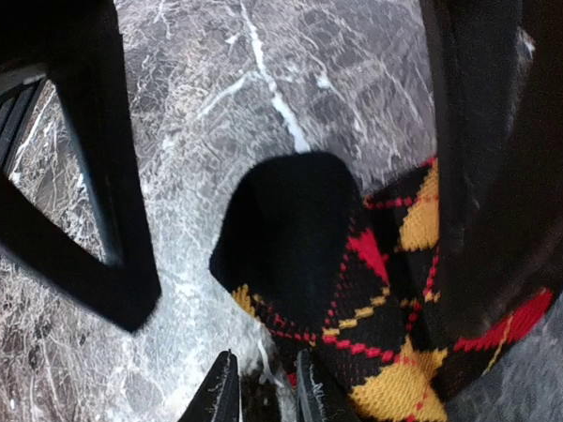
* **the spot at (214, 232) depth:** 4.9 inches
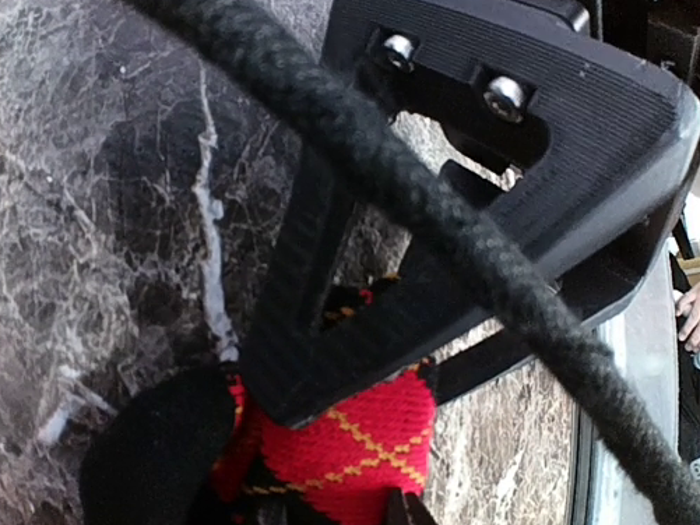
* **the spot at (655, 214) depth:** 3.3 inches
